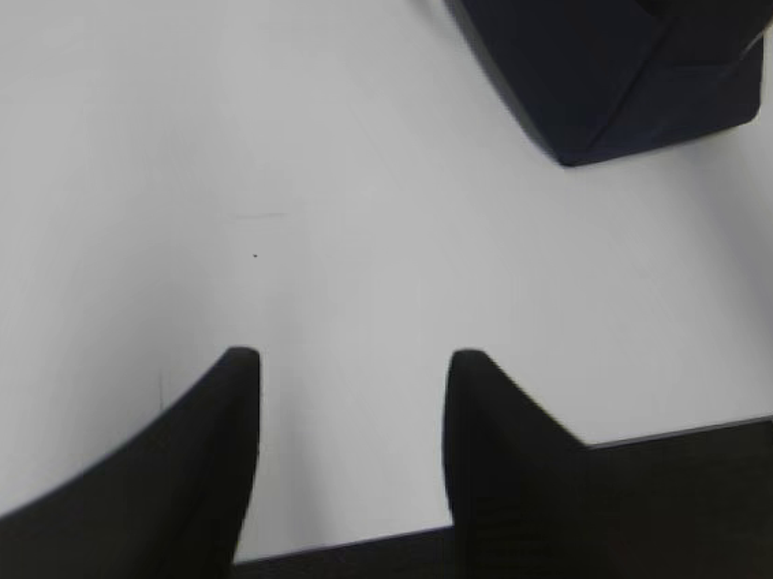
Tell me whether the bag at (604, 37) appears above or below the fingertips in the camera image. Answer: Above.
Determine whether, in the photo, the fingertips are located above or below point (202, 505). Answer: Above.
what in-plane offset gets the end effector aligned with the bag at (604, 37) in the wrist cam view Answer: Right 132 mm and up 42 mm.
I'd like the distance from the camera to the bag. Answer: 355 mm.
